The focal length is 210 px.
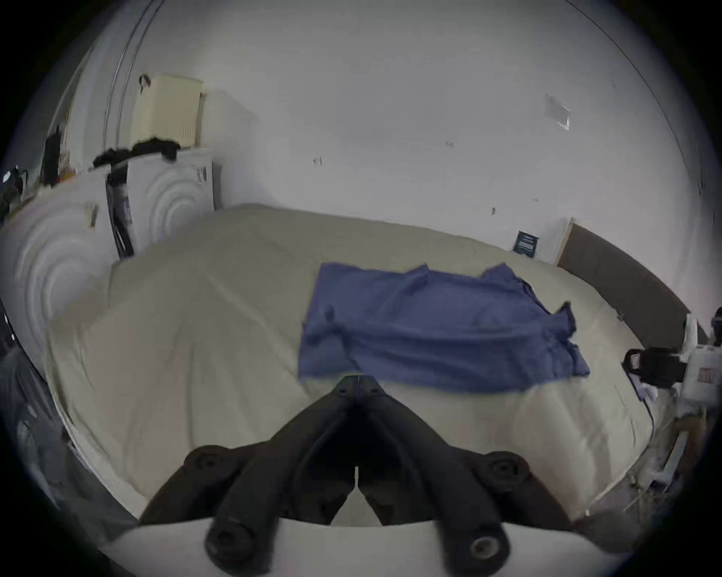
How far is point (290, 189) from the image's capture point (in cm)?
102.7

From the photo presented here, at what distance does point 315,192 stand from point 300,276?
2.532ft

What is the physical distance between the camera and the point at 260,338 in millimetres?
279

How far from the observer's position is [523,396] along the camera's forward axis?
0.783ft

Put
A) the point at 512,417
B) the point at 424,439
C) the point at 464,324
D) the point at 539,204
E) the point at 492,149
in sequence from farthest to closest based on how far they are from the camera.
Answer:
the point at 539,204, the point at 492,149, the point at 464,324, the point at 512,417, the point at 424,439

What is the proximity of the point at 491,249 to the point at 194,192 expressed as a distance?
1499 mm

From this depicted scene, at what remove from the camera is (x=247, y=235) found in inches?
23.95

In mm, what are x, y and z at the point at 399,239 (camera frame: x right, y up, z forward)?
(138, 183, 760)

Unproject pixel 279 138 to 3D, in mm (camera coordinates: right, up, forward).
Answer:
(-429, 796, 887)

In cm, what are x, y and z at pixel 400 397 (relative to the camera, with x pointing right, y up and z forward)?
(4.7, -13.2, 23.6)

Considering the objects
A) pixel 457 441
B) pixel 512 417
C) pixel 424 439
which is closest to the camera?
pixel 424 439

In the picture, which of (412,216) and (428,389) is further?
(412,216)

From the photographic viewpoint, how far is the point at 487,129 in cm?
75.7

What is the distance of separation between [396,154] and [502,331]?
0.931 metres

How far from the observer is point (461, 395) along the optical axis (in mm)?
242

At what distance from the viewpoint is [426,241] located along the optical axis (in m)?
0.804

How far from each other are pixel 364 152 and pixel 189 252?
2.873ft

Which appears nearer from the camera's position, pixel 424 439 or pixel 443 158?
pixel 424 439

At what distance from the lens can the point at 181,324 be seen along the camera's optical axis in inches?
10.44

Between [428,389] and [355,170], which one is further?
[355,170]

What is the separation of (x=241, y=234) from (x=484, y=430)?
762 millimetres

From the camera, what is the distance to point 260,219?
774mm

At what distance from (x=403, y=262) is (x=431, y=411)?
41.9cm
